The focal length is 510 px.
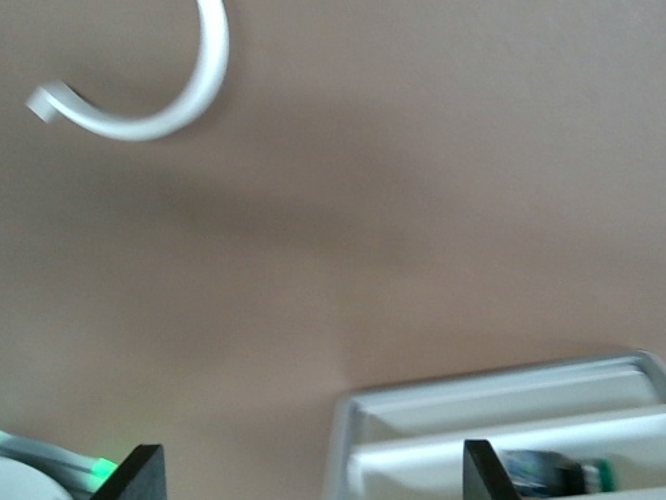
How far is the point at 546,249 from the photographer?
16.48 inches

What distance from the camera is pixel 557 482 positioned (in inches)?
14.40

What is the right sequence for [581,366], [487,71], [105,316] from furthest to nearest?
[105,316]
[581,366]
[487,71]

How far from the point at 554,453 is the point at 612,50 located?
0.304 m

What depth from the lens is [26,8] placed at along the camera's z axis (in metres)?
0.400

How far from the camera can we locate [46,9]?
1.306ft

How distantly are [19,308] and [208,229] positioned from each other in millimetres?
224

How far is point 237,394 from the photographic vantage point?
51.7cm

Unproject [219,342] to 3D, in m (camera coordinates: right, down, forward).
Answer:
(-0.110, 0.090, 0.496)

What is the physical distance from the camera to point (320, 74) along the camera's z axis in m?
0.390

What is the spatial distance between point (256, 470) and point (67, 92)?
41.3cm

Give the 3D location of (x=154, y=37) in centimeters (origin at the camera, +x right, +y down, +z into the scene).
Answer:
(-13.6, -16.2, 39.5)

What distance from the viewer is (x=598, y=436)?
0.379m

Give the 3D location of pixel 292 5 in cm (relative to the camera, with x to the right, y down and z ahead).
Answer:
(-2.9, -17.8, 37.5)

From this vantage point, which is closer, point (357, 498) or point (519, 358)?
point (357, 498)

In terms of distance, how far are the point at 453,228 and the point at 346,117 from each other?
0.411ft

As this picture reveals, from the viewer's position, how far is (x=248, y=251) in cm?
45.5

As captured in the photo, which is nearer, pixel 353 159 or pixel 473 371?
pixel 353 159

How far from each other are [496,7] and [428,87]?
0.232 feet

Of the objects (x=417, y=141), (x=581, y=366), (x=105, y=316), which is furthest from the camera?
(x=105, y=316)

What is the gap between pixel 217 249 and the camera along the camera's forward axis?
1.501ft

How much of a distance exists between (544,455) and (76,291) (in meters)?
0.440

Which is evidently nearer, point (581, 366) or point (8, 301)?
point (581, 366)
